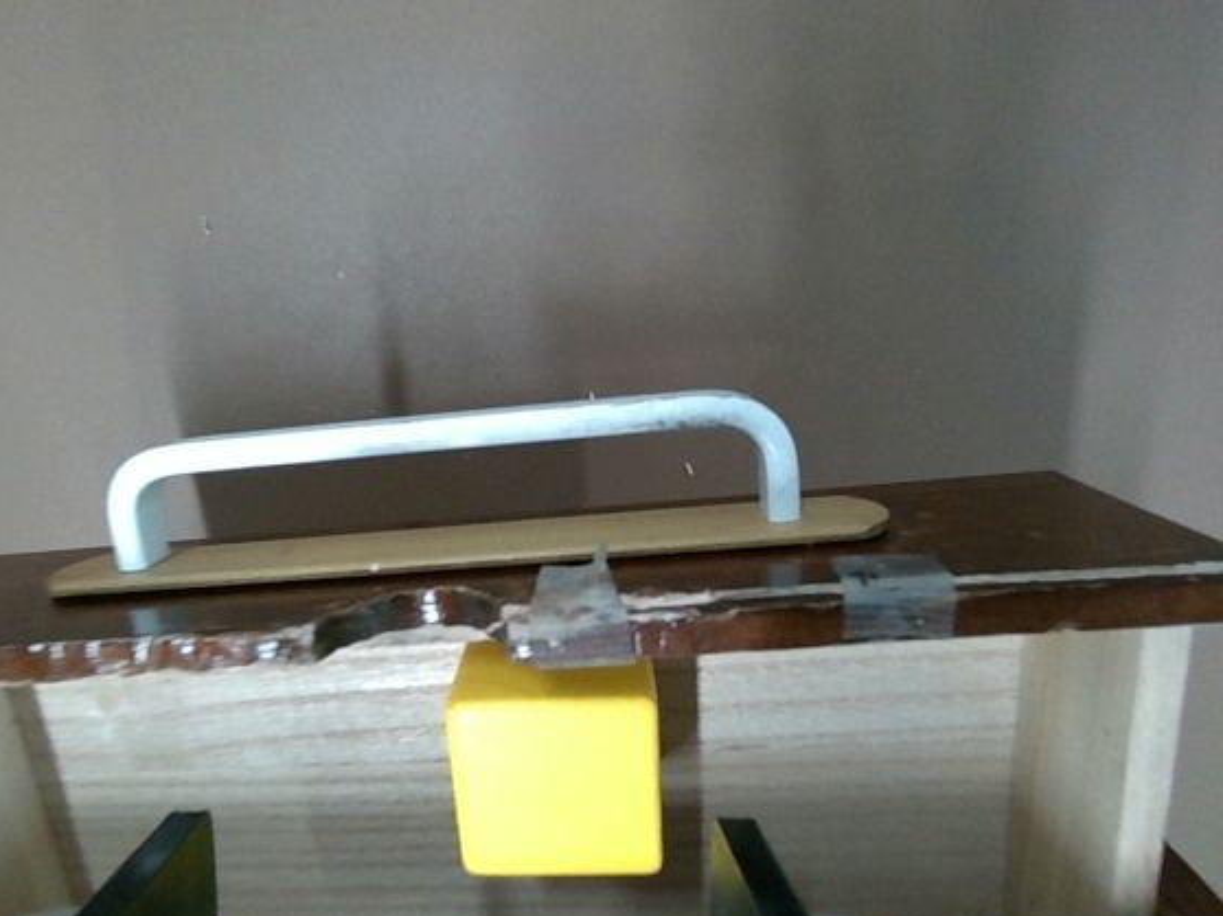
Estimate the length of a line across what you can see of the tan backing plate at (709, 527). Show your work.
True size ≈ 20.4 cm
Edge pixels: (50, 576), (885, 515)
Size in pixels = √((885 - 50)² + (576 - 515)²) = 837 px
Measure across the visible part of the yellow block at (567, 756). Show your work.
True size ≈ 4.9 cm
Edge pixels: (453, 760), (659, 754)
Size in pixels = √((659 - 453)² + (760 - 754)²) = 206 px
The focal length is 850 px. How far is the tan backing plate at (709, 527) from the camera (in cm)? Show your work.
Distance = focal length × true size / size in pixels = 850 × 20.4 / 837 = 20.7 cm
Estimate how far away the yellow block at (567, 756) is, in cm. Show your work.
Distance = focal length × true size / size in pixels = 850 × 4.9 / 206 = 20.2 cm
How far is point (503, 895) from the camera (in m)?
0.273
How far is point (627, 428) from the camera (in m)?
0.191
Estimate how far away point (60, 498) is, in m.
0.382
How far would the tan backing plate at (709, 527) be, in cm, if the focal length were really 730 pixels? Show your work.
Distance = focal length × true size / size in pixels = 730 × 20.4 / 837 = 17.8 cm
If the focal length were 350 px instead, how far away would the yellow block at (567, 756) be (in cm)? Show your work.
Distance = focal length × true size / size in pixels = 350 × 4.9 / 206 = 8.3 cm
